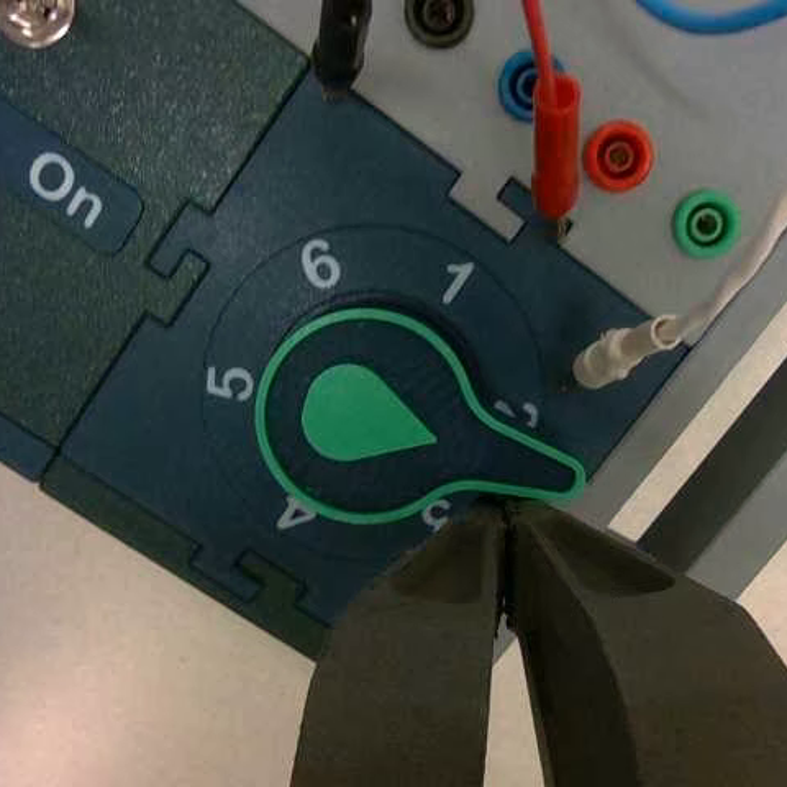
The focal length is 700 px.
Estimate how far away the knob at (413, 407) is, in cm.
13.3
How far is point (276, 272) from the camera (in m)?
0.144
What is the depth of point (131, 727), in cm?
26.1
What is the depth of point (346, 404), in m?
0.129
